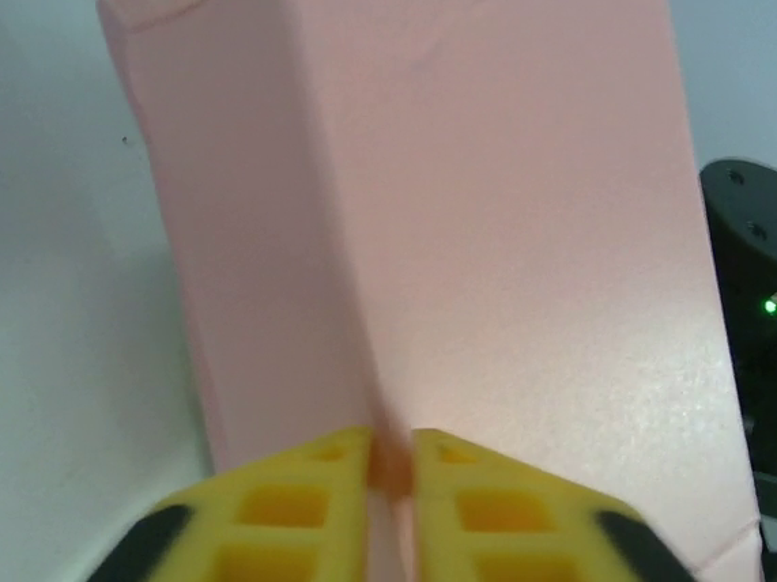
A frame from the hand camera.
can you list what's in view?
there's a pink box, a pair of yellow gripper fingers, a black device with a small green light, and a pale surface.

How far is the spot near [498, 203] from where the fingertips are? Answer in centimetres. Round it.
Straight-line range from the fingertips to the spot near [498, 203]: 6 cm.

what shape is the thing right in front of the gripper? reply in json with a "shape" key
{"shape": "rectangular box"}

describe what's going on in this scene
a gripper with yellow fingers is right up close to a plain pink box, which fills most of the view. off to the right there's a dark rounded device with a small green light. the background is a pale, mostly bare surface.

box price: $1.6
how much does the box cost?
the box costs $1.6.

